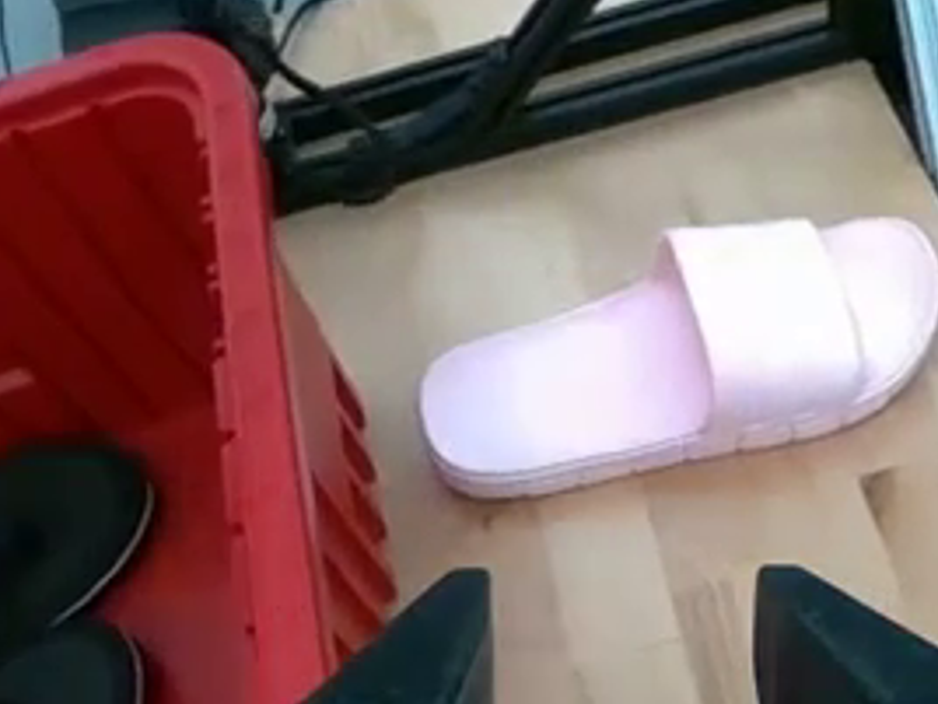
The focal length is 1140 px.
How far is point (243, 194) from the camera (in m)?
0.382
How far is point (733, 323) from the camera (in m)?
0.491
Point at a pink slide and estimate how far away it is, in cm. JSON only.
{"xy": [733, 359], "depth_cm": 48.6}
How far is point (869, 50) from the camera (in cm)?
62.6
